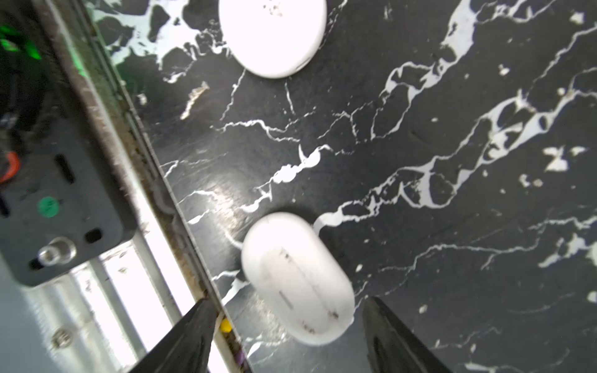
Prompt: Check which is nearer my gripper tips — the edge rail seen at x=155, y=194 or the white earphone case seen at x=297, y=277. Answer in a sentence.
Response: The white earphone case is nearer.

